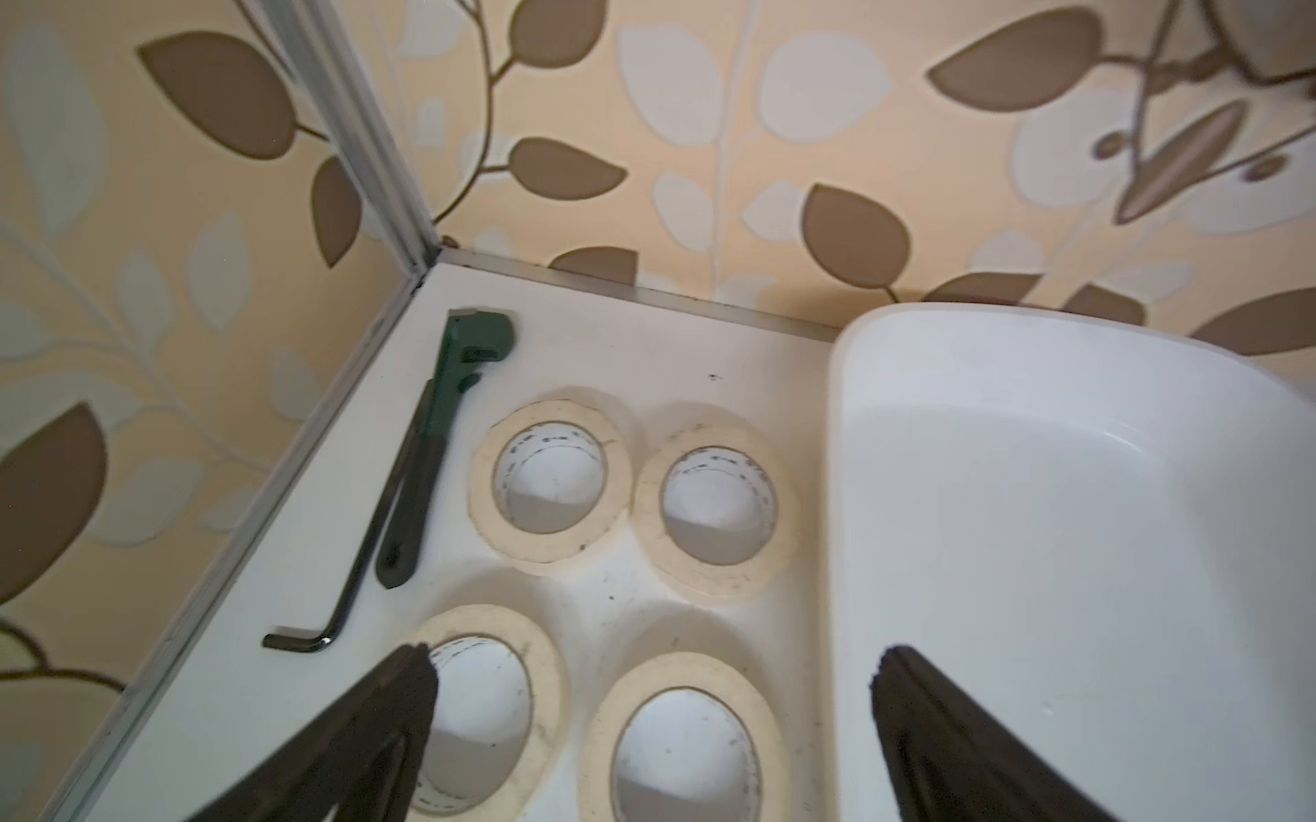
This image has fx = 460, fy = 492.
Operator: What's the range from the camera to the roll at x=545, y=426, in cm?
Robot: 34.6 cm
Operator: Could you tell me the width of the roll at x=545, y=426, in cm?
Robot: 11.2 cm
